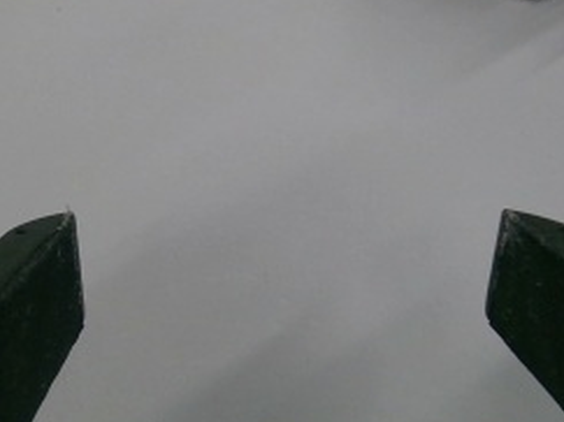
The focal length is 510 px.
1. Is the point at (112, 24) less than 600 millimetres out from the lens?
yes
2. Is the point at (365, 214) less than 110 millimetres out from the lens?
no
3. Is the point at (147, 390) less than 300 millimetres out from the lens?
yes
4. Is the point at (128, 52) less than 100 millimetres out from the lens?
no
